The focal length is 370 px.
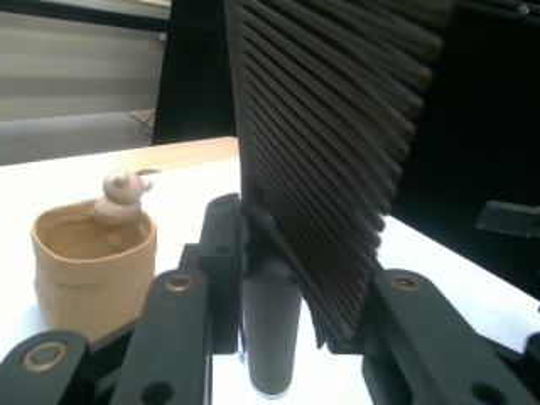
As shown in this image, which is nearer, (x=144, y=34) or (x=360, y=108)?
(x=360, y=108)

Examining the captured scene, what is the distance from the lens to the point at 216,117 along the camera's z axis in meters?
1.496

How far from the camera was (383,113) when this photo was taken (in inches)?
1.96

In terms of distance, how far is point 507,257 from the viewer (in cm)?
99.3

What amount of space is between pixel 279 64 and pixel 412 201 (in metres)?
1.145

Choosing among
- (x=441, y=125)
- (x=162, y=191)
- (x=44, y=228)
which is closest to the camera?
(x=44, y=228)

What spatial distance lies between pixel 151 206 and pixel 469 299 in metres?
0.374

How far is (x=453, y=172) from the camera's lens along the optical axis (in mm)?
1056

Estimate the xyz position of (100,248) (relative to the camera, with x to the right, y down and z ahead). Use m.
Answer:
(-0.128, 0.035, 0.265)

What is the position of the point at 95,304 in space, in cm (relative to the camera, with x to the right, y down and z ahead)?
(-10.8, 6.3, 21.6)

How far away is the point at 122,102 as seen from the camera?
160.3 cm

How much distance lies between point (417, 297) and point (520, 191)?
108.9 cm

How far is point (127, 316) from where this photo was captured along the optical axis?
24.3 cm

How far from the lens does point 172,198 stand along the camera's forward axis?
1.371 ft

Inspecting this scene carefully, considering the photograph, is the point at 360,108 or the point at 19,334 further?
the point at 19,334

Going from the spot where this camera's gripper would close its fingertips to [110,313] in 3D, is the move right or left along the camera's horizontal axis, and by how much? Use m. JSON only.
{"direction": "left", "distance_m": 0.104}

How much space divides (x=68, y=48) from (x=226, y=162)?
114.7cm

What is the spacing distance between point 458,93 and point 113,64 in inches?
50.24

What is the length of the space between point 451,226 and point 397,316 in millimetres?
1134

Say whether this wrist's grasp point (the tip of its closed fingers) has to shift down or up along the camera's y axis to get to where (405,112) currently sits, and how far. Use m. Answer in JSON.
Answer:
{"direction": "up", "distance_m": 0.018}

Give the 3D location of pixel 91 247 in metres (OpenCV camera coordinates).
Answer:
(-0.133, 0.033, 0.261)

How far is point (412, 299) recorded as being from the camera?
0.227ft

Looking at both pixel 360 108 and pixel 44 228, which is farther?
pixel 44 228

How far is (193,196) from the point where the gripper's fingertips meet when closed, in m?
0.337

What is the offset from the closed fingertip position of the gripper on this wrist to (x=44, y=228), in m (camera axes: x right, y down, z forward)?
(-0.144, 0.010, 0.108)

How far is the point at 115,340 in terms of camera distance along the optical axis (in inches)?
2.55

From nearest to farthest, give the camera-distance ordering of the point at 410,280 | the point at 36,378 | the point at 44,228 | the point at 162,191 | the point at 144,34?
the point at 36,378 → the point at 410,280 → the point at 44,228 → the point at 162,191 → the point at 144,34
